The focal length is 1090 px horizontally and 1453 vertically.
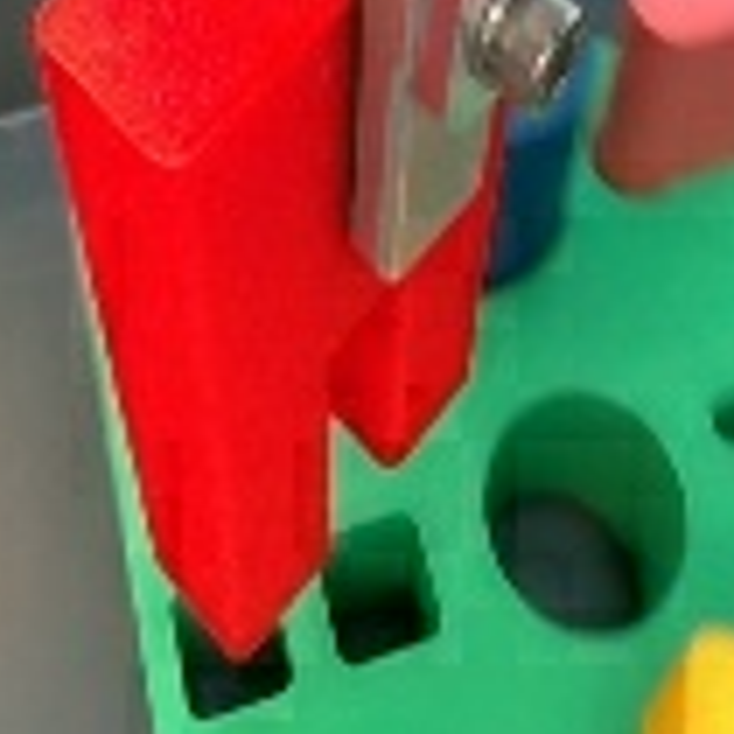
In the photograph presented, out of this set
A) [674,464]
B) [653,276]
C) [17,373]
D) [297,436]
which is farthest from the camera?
[17,373]

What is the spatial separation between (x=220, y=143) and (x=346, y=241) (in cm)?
3.6

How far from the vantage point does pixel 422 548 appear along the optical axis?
11.29 inches

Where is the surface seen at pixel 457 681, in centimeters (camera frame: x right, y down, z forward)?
(2.2, 5.8, 27.4)

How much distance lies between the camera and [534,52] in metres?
0.122

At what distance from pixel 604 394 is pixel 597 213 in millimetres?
46

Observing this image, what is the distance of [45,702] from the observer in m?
0.316

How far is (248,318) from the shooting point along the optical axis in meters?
0.148

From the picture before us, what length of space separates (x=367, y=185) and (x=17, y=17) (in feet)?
0.883

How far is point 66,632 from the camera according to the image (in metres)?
0.324

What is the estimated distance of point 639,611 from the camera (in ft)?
1.086

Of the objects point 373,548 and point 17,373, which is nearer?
point 373,548

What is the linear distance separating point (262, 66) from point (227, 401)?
0.042m

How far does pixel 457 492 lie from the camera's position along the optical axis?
292 millimetres

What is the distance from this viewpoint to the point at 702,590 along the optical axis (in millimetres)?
285

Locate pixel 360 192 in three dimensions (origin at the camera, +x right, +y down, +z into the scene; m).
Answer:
(-0.001, -0.018, 0.150)

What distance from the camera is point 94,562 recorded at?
33.2 centimetres

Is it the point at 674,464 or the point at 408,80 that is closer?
the point at 408,80

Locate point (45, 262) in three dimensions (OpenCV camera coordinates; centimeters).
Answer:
(-11.2, -2.7, 37.1)

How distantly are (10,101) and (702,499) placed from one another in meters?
0.260

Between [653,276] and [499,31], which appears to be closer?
[499,31]

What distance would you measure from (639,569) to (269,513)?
17.9 centimetres

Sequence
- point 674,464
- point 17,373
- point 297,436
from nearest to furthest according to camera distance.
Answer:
point 297,436 < point 674,464 < point 17,373
